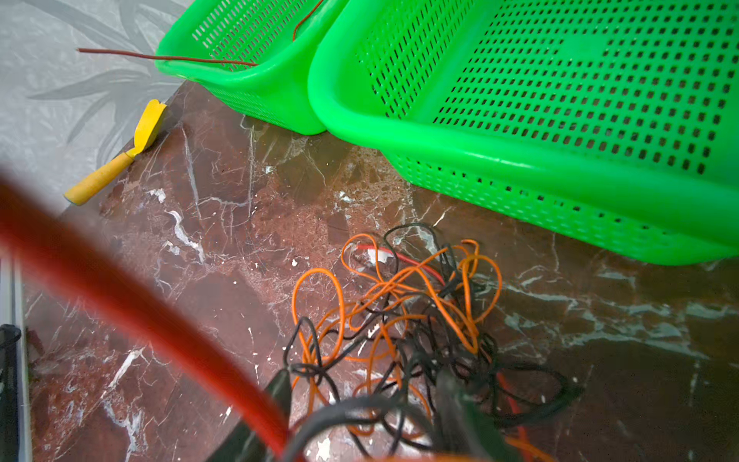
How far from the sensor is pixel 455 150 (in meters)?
0.102

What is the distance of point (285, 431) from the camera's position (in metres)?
0.065

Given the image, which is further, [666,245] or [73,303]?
[73,303]

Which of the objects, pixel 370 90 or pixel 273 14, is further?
pixel 273 14

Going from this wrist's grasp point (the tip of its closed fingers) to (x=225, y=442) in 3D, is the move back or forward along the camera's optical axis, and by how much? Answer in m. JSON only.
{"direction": "back", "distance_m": 0.031}

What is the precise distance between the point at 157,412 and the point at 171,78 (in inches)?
23.19

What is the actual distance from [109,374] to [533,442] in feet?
1.179

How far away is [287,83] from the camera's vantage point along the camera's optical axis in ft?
0.682

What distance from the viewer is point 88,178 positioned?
1.329 feet

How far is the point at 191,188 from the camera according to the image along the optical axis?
34.1cm

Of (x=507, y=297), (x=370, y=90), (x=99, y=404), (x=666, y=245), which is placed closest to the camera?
(x=666, y=245)

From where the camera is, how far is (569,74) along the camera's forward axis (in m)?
0.201

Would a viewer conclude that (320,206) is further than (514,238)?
Yes

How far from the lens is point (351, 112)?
5.34 inches

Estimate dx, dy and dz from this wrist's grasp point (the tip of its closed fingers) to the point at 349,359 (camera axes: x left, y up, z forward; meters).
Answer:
(0.006, -0.031, 0.086)

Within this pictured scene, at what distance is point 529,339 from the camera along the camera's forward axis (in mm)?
149

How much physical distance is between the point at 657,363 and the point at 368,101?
217mm

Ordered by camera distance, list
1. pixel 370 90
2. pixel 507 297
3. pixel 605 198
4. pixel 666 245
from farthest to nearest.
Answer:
pixel 370 90 → pixel 507 297 → pixel 666 245 → pixel 605 198

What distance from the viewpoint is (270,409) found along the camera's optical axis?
0.202 feet

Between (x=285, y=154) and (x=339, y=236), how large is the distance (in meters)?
0.132

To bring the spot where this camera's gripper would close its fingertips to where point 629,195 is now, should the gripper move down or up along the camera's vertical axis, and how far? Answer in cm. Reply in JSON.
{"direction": "up", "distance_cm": 6.1}

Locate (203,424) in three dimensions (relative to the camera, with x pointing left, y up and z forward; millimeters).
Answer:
(120, -137, 199)

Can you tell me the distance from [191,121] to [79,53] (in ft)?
0.773

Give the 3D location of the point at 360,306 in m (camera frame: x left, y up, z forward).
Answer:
(0.000, -0.051, 0.193)

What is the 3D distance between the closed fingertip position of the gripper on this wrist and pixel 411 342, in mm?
79

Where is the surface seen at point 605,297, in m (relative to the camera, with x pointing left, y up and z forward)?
(-0.136, -0.034, 0.144)

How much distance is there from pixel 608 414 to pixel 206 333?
0.920 ft
